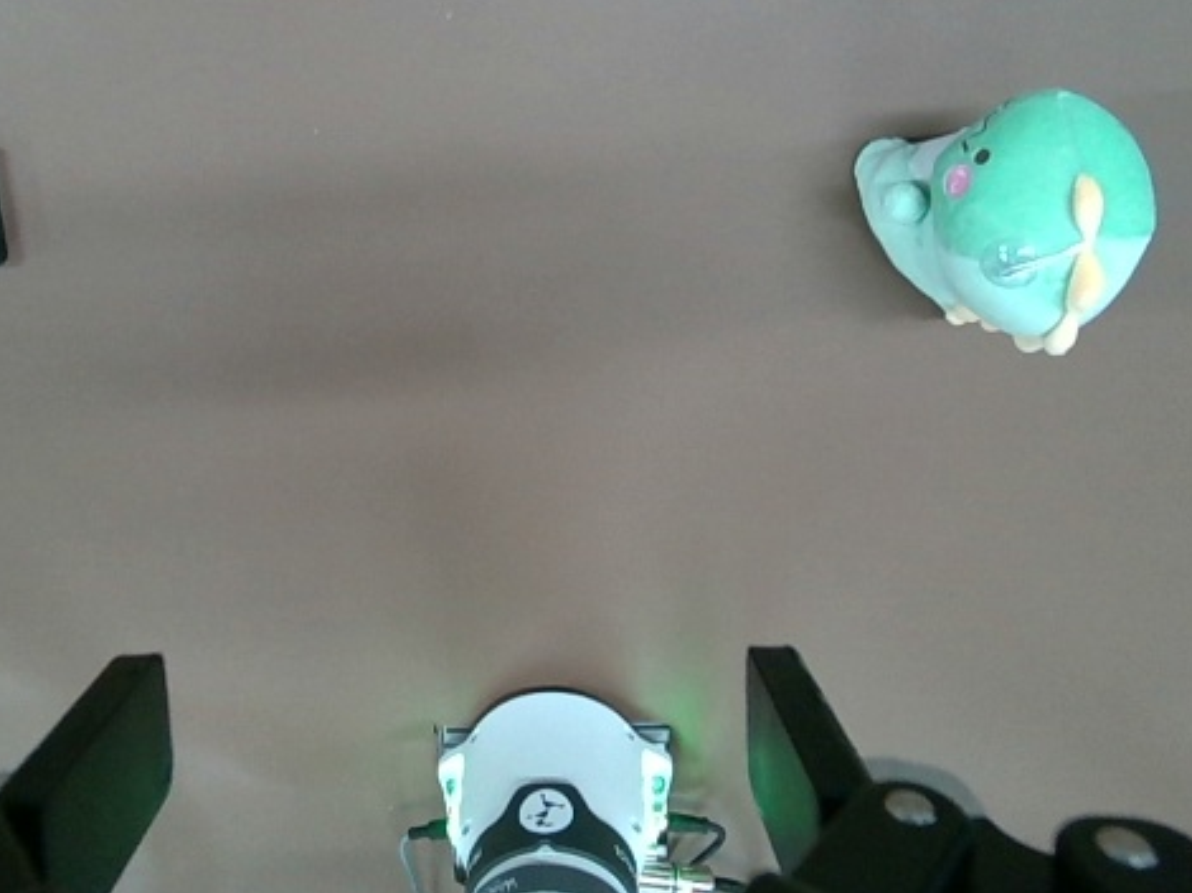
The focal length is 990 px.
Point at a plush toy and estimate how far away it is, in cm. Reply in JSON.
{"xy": [1015, 216], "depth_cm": 47.1}
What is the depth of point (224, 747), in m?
0.810
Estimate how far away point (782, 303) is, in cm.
66.7
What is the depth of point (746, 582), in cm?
73.5
